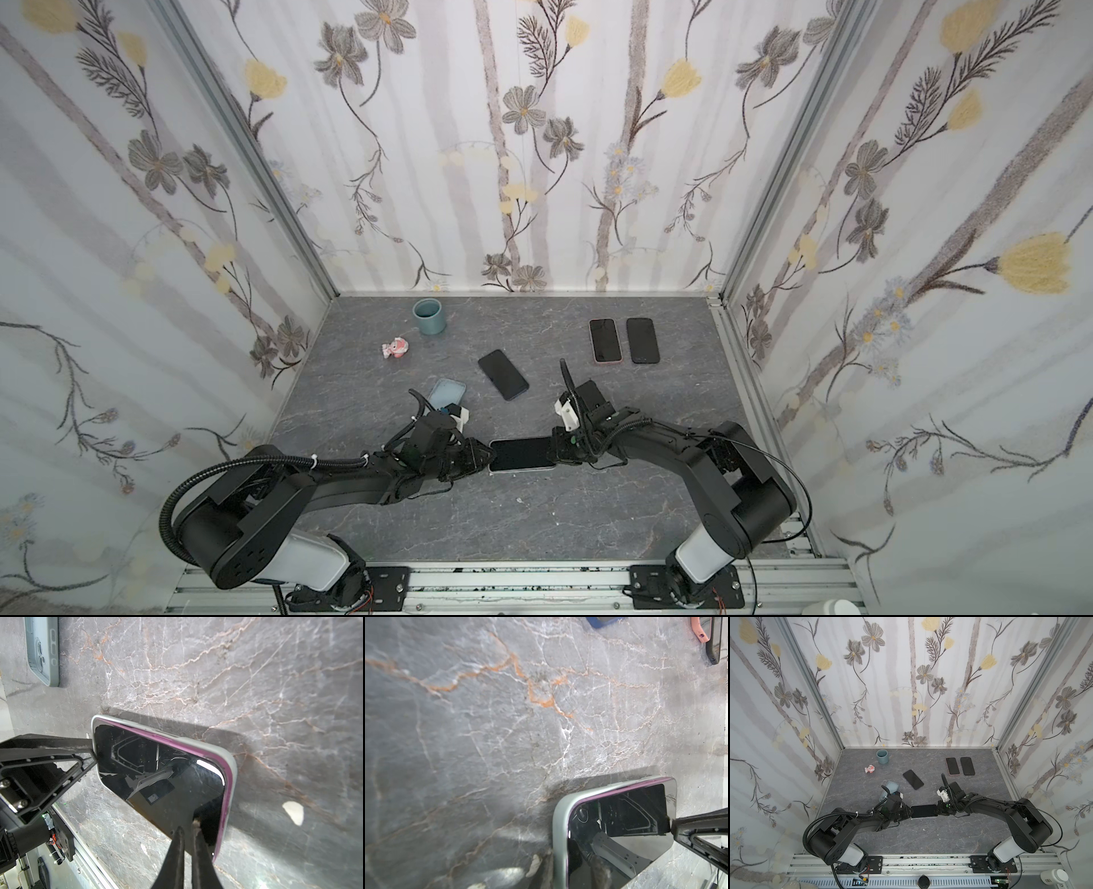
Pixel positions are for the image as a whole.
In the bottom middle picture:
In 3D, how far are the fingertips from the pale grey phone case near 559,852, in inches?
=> 0.4 inches
